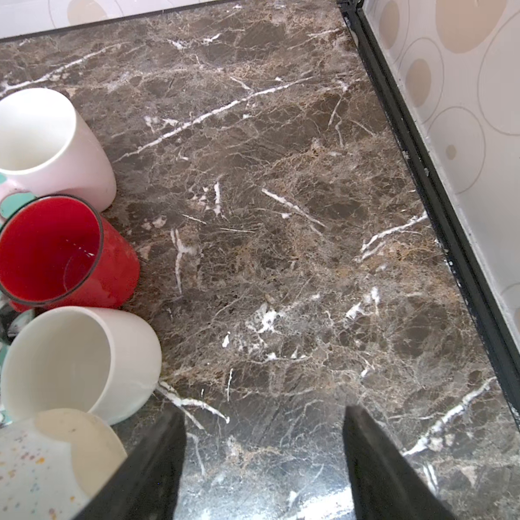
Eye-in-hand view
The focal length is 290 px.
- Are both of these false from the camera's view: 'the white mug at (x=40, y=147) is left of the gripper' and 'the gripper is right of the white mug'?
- no
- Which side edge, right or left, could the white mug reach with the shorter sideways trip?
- left
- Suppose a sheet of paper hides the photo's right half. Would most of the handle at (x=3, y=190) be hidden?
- no
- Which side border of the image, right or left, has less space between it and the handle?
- left
